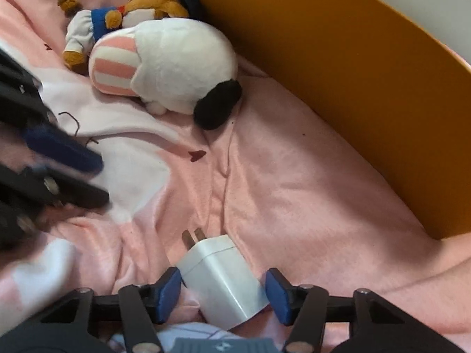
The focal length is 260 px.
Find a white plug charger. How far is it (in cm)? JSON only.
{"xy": [218, 274], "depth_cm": 14.8}
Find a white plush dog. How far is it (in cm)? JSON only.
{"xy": [172, 65], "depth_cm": 15.3}
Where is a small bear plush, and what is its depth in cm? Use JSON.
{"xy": [117, 16], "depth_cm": 15.7}
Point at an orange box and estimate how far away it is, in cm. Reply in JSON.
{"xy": [385, 92], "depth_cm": 10.7}
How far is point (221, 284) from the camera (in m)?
0.146
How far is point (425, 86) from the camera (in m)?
0.081
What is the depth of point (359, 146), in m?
0.163
